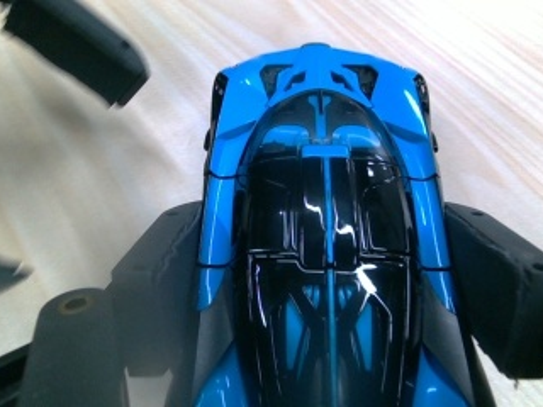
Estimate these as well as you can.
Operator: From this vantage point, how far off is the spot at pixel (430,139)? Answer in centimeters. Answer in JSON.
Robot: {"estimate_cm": 9.2}
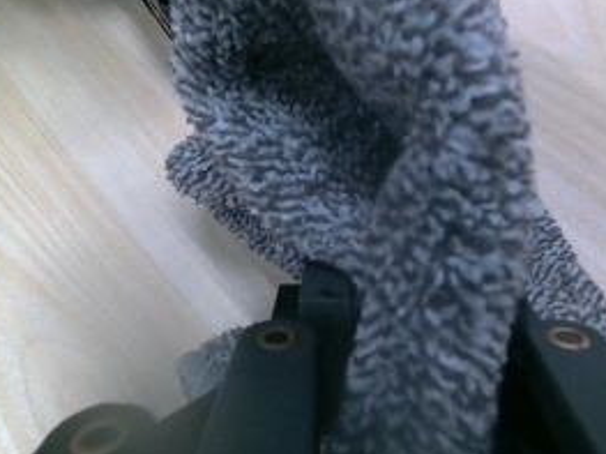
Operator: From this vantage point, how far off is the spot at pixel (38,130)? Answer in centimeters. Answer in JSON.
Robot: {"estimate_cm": 15.6}
